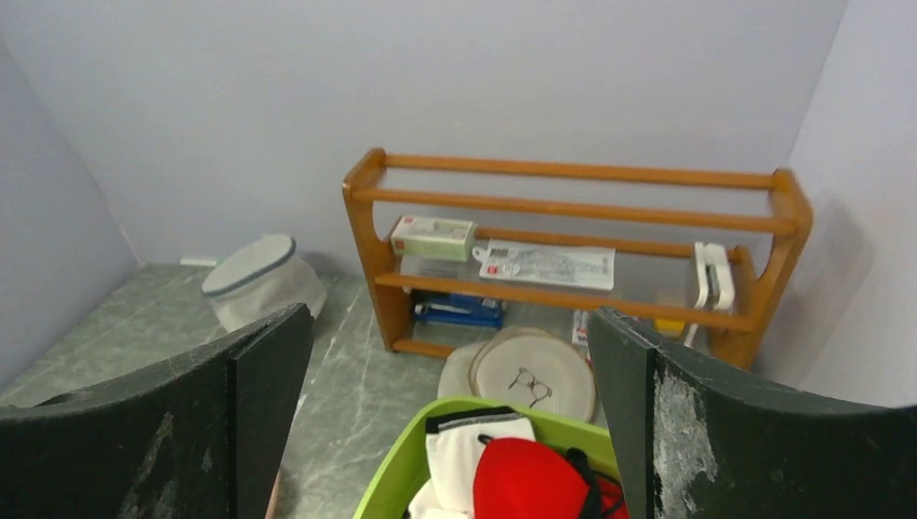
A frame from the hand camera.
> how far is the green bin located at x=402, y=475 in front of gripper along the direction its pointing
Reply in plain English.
Counting only the direction the gripper points, the green bin is ahead of the jaw tips by 7.1 cm.
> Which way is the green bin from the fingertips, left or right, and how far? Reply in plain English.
Centering the tool tip on the green bin calls for a sideways translation of 6.8 cm left.
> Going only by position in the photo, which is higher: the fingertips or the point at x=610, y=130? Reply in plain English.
In the photo, the point at x=610, y=130 appears higher than the fingertips.
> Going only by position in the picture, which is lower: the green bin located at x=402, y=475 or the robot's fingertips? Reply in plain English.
In the picture, the green bin located at x=402, y=475 appears lower than the robot's fingertips.
